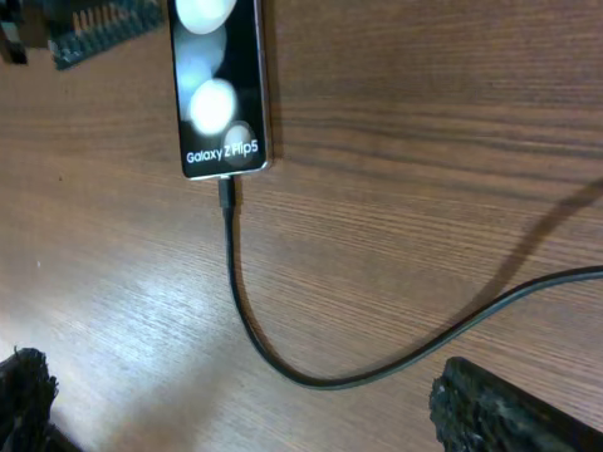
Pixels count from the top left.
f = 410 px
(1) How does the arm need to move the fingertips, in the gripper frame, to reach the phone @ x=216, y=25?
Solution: left: 2.1 cm, then up: 7.9 cm, then forward: 21.2 cm
